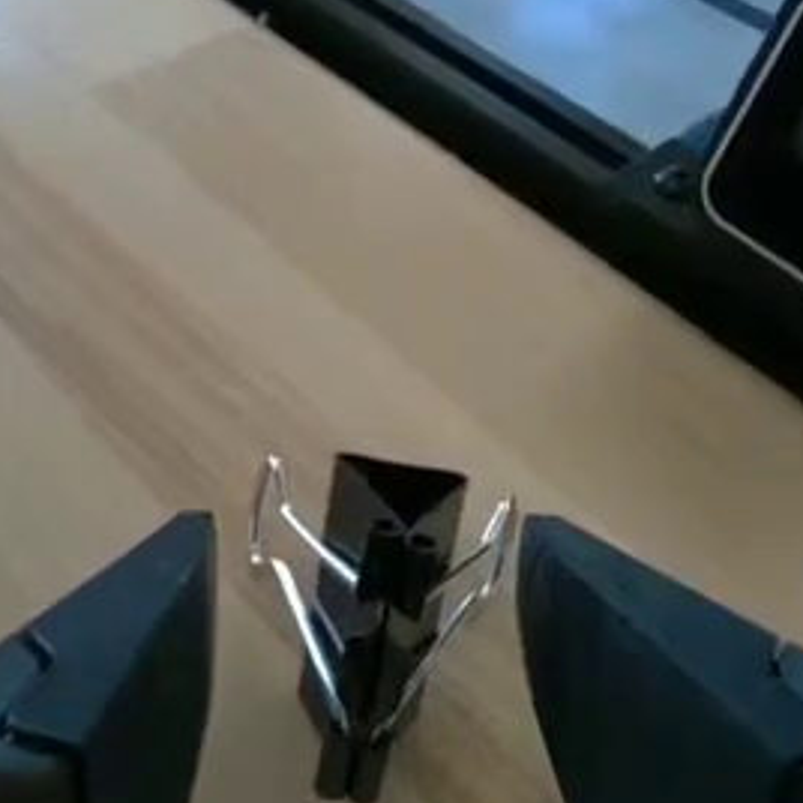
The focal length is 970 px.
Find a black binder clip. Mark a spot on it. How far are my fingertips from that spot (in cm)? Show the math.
Where the fingertips would meet: pixel (371, 558), depth: about 11.0 cm
Black binder clip: pixel (376, 618), depth: about 10.0 cm
Forward = object depth - fingertip depth = 10.0 - 11.0 = -1.0 cm
Right of the fingertips: about 0.0 cm
Down from the fingertips: about 0.5 cm
Distance = sqrt(forward^2 + right^2 + down^2) = sqrt((-1.0)^2 + 0.0^2 + 0.5^2) = 1.1 cm
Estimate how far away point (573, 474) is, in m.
0.147
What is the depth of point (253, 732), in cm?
11.9
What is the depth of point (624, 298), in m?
0.172
